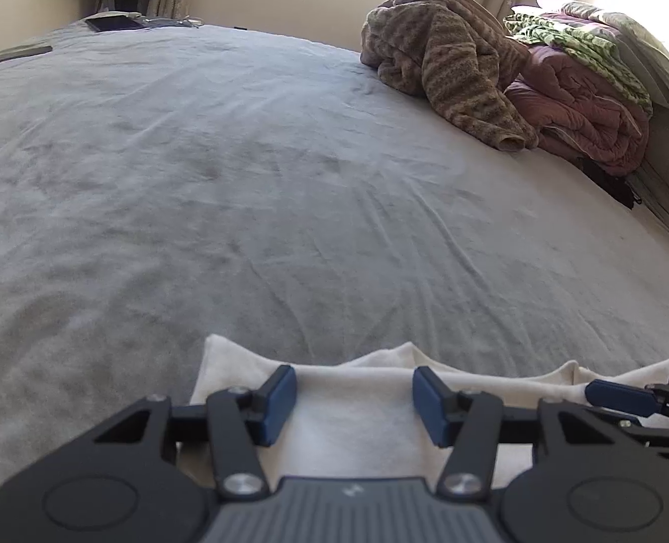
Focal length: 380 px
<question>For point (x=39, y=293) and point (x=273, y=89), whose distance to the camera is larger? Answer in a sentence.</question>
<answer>Of point (x=39, y=293) and point (x=273, y=89), the more distant from the viewpoint is point (x=273, y=89).</answer>
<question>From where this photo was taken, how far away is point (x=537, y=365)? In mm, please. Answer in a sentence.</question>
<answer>The distance between the lens and point (x=537, y=365) is 220 millimetres.</answer>
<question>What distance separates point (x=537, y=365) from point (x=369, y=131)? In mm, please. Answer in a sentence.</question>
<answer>Going straight from point (x=537, y=365) to point (x=369, y=131) covers 376 millimetres.</answer>
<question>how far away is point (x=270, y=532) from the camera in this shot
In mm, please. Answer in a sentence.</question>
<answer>Relative to the camera, point (x=270, y=532) sits at a depth of 47 millimetres.</answer>
